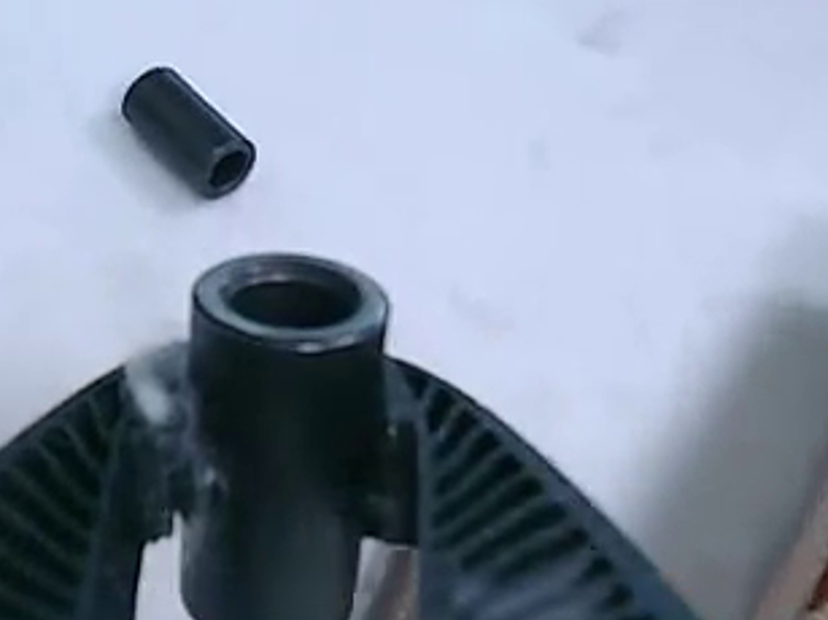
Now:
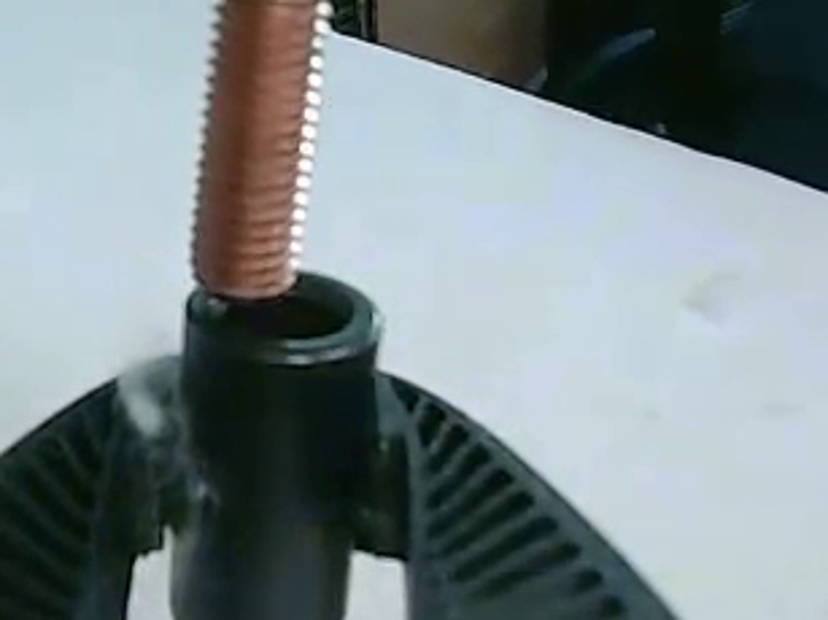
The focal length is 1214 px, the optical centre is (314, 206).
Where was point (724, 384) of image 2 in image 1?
[608, 122]
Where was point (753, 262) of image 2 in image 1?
[651, 1]
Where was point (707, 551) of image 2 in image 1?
[575, 284]
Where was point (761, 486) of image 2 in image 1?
[634, 224]
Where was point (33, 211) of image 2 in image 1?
out of view
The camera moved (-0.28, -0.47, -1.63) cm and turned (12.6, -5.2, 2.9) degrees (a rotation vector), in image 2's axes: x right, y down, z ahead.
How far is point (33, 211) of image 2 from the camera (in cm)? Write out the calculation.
In image 1: out of view, so can't triangulate
Depth by eye ≈ 39.6 cm
